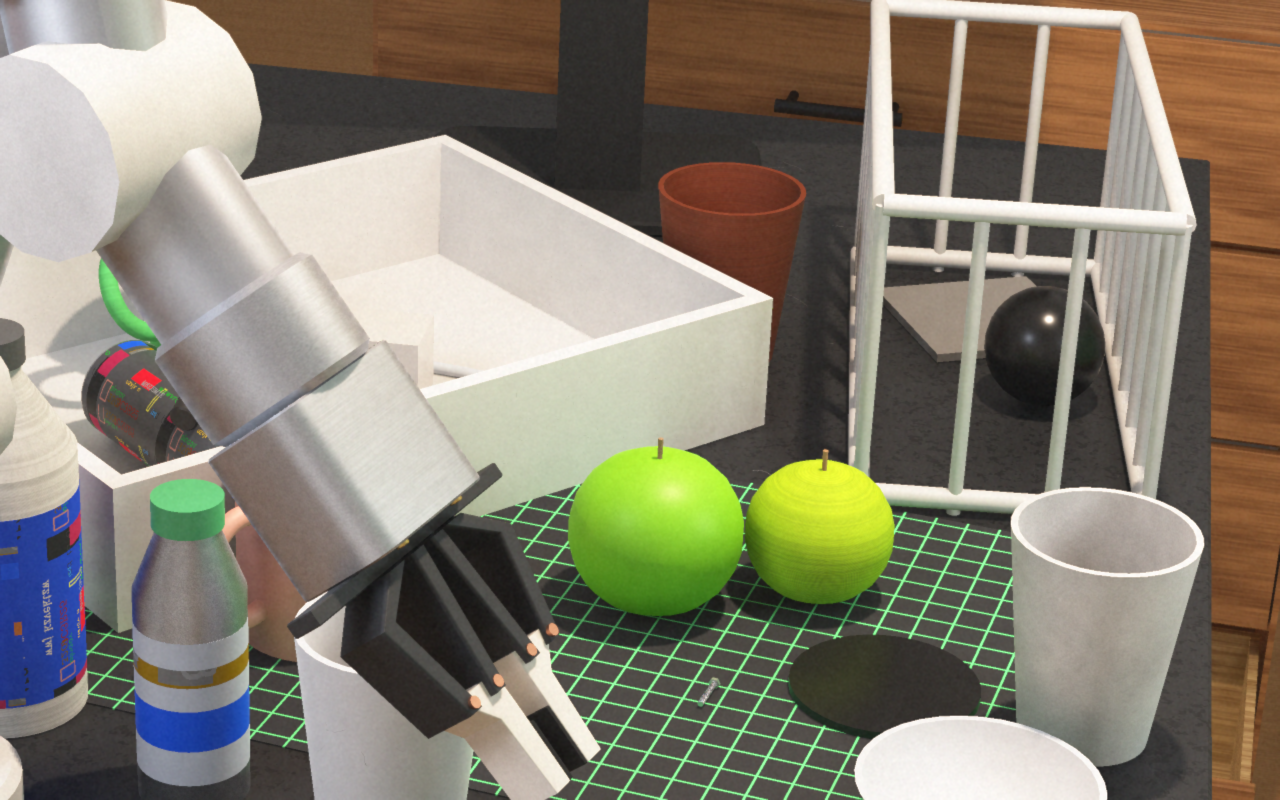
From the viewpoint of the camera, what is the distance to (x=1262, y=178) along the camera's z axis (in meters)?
2.26

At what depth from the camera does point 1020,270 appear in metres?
1.78

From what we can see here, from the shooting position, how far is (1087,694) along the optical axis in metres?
1.25

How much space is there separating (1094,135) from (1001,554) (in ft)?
2.93

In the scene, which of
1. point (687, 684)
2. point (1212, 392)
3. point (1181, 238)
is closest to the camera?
point (687, 684)

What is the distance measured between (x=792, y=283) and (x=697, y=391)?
246 millimetres

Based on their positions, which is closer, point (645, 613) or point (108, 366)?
point (645, 613)

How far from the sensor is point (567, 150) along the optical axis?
1.85m

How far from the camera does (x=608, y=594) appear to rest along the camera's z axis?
135.6cm

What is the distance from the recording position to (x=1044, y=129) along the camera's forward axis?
7.499 ft

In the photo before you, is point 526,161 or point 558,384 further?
point 526,161

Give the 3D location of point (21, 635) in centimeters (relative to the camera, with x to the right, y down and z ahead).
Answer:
(-26.5, 10.1, 123.7)

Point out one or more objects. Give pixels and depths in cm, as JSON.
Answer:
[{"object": "bolt", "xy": [709, 690], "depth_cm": 131.2}, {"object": "bottle", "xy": [191, 651], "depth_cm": 117.5}]

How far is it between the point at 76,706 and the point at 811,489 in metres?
0.35

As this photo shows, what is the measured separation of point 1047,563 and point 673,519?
190 mm

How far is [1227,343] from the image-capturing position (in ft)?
7.63

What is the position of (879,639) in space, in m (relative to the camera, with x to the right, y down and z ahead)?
(0.113, 0.113, 1.360)

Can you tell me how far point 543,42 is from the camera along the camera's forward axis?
2.35 metres
